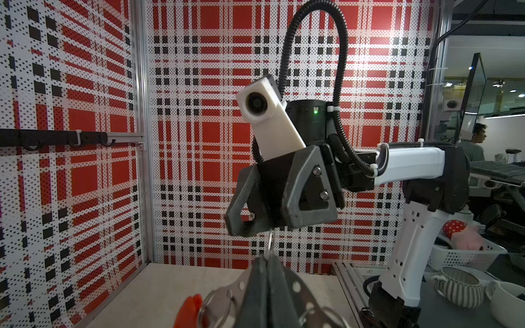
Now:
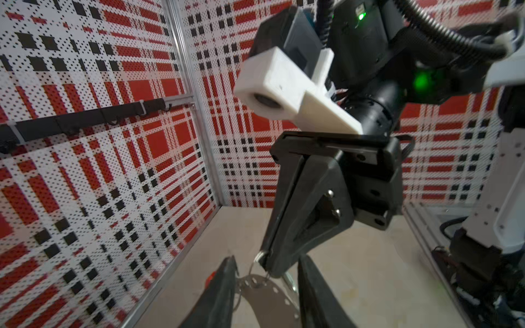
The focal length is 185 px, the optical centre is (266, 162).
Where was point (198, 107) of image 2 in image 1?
[147, 147]
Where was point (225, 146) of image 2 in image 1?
[169, 192]
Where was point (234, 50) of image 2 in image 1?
[195, 104]
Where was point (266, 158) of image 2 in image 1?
[212, 209]
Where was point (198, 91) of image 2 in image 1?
[150, 133]
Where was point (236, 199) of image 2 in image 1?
[169, 255]
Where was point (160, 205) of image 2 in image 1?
[62, 257]
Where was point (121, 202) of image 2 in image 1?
[0, 249]
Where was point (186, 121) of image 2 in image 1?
[128, 160]
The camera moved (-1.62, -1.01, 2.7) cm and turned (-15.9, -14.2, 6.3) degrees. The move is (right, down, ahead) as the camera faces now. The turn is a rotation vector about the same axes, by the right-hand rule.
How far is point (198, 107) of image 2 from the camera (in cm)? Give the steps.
Same point in image 1: (147, 147)
Lens distortion: small
With the camera's turn undone = (147, 147) rotated by (15.9, 14.2, -6.3) degrees = (196, 108)
Parallax in x = 196 - 198 = -2 px, too small to triangulate
Depth: about 72.8 cm
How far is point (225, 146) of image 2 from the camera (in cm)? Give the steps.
Same point in image 1: (169, 192)
Lens distortion: small
With the camera's turn undone = (169, 192) rotated by (15.9, 14.2, -6.3) degrees = (223, 147)
Parallax in x = 223 - 225 = -2 px, too small to triangulate
Depth: about 78.3 cm
